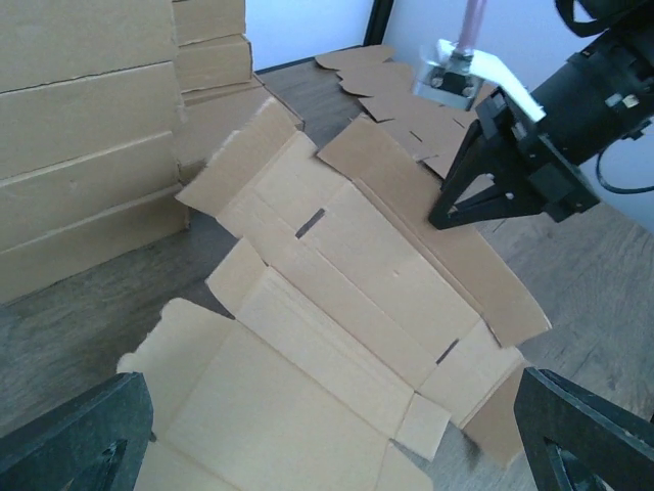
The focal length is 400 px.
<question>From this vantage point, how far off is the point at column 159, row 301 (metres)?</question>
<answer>In camera coordinates, the point at column 159, row 301 has a depth of 0.383 m.</answer>
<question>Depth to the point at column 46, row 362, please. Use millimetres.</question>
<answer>The point at column 46, row 362 sits 328 mm from the camera.</answer>
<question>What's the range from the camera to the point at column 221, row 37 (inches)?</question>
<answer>Seen from the camera, the point at column 221, row 37 lies at a depth of 20.0 in.</answer>
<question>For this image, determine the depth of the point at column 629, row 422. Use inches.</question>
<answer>In this image, the depth of the point at column 629, row 422 is roughly 2.6 in.</answer>
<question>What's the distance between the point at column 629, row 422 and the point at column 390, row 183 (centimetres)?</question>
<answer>The distance from the point at column 629, row 422 to the point at column 390, row 183 is 24.8 cm.</answer>
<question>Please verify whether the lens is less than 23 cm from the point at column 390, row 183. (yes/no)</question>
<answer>No</answer>
